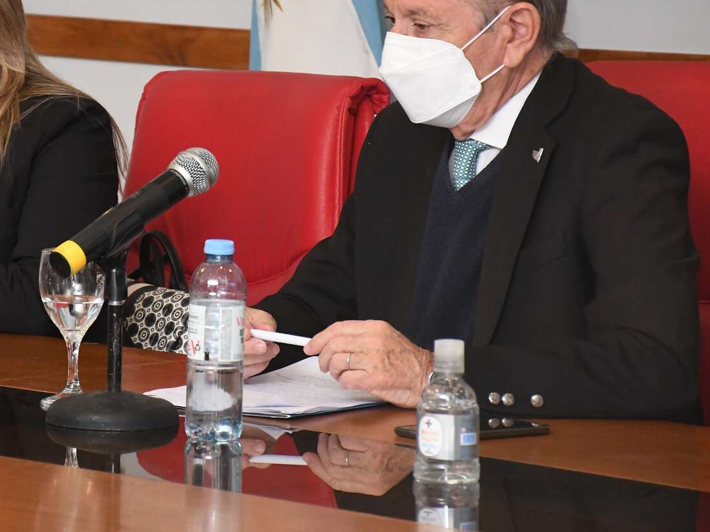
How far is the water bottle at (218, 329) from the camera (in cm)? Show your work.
Edge pixels: (219, 239), (211, 442)
Real size ≈ 21.8 cm
Size in pixels = √((219 - 211)² + (442 - 239)²) = 203 px
Focal length ≈ 5410 px
Depth = focal length · real size / size in pixels = 5410 · 21.8 / 203 = 581.0 cm
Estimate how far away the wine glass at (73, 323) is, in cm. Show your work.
Edge pixels: (48, 249), (48, 410)
Real size ≈ 17.9 cm
Size in pixels = 410 - 249 = 161 px
Depth = focal length · real size / size in pixels = 5410 · 17.9 / 161 = 601.5 cm
